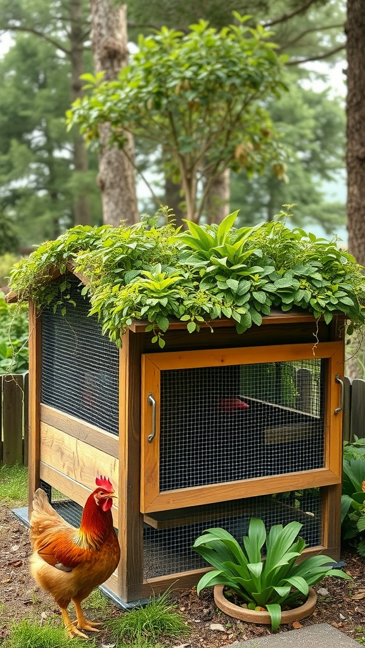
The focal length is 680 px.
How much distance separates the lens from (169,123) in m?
9.95

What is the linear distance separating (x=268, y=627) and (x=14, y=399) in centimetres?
345

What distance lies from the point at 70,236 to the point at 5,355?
11.5 ft

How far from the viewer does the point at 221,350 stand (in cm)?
339

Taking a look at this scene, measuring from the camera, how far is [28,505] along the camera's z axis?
458cm

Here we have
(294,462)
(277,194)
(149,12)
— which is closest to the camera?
(294,462)

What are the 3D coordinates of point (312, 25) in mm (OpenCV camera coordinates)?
(3579, -8251, 18891)

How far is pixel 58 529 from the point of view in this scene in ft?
10.4

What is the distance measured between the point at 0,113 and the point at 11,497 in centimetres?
2140

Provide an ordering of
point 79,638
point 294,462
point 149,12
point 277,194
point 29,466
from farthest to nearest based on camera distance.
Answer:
point 277,194 > point 149,12 > point 29,466 > point 294,462 > point 79,638

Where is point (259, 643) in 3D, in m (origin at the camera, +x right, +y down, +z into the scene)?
(0.34, 1.39, 2.98)

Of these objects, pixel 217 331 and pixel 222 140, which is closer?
pixel 217 331

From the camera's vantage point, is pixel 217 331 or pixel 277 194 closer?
pixel 217 331

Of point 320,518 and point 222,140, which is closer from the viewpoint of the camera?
point 320,518

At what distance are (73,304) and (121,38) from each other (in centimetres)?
831

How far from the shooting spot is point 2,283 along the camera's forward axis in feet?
38.0

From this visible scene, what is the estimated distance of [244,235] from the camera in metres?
3.42

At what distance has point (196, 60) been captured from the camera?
28.3 ft

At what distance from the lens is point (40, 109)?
23656 millimetres

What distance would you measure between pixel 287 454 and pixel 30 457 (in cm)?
181

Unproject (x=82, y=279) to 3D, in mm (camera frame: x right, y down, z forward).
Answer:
(-495, -221, 3391)

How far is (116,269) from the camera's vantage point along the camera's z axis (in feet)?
10.6

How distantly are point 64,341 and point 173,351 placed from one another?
1.06 m
